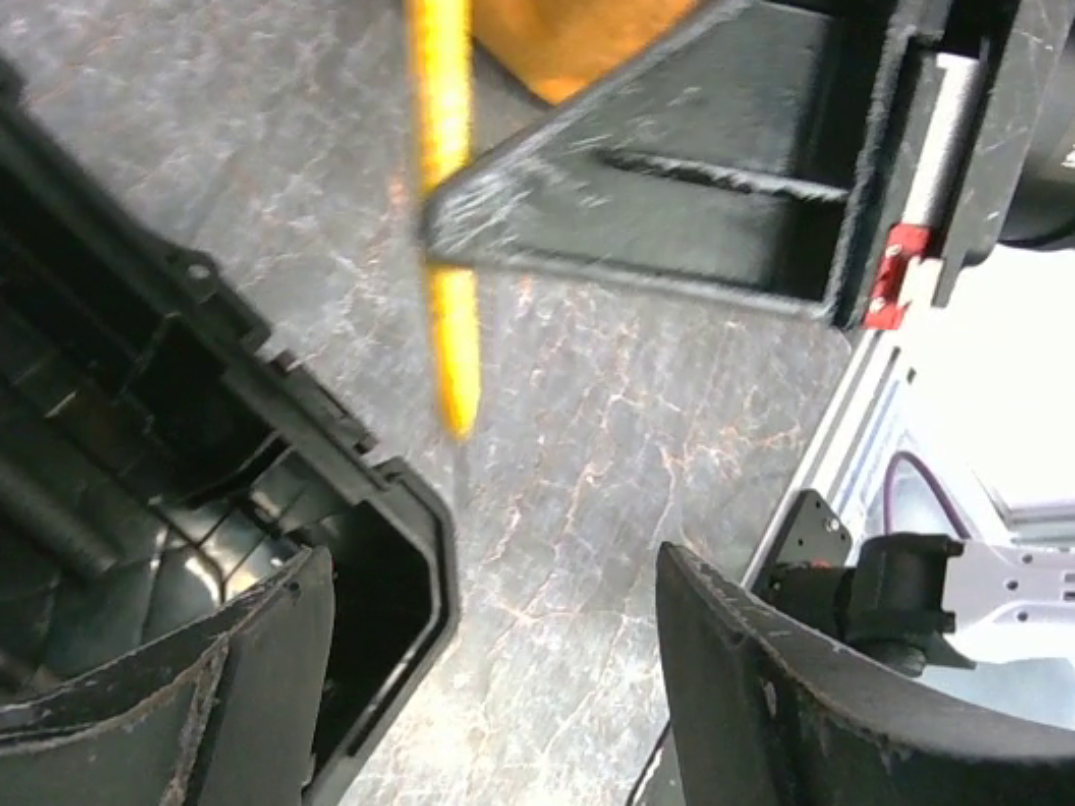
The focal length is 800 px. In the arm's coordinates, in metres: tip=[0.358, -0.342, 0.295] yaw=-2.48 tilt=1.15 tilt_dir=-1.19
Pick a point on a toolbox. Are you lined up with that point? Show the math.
Toolbox: pixel (86, 442)
Going straight down, the gripper lands at: (191, 602)
Offset right in the picture ≈ -0.053 m
Offset up in the picture ≈ 0.072 m
Picture right, in the arm's axes = (cos(yaw), sin(yaw)) = (cos(-2.48), sin(-2.48)) = (-0.789, -0.614)
Picture up, in the arm's axes = (-sin(yaw), cos(yaw)) = (0.614, -0.789)
Move = offset right × picture right + offset up × picture up = -0.053 × (-0.789, -0.614) + 0.072 × (0.614, -0.789) = (0.086, -0.024) m
Goal = tip + move = (0.358, -0.342) + (0.086, -0.024) = (0.444, -0.366) m
Distance to move = √(0.086² + (-0.024)²) = 0.089 m
Lined up (within 0.02 m)? 0.089 ≥ 0.02, so no
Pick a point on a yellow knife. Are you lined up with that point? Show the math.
Yellow knife: pixel (444, 277)
Going straight down, the gripper lands at: (191, 602)
Offset right in the picture ≈ -0.008 m, ignoring height (the point only appears right of the landing spot because of the viewpoint)
Offset up in the picture ≈ 0.058 m
Picture right, in the arm's axes = (cos(yaw), sin(yaw)) = (cos(-2.48), sin(-2.48)) = (-0.789, -0.614)
Picture up, in the arm's axes = (-sin(yaw), cos(yaw)) = (0.614, -0.789)
Move = offset right × picture right + offset up × picture up = -0.008 × (-0.789, -0.614) + 0.058 × (0.614, -0.789) = (0.042, -0.041) m
Goal = tip + move = (0.358, -0.342) + (0.042, -0.041) = (0.400, -0.383) m
Distance to move = √(0.042² + (-0.041)²) = 0.059 m
Lined up (within 0.02 m)? 0.059 ≥ 0.02, so no
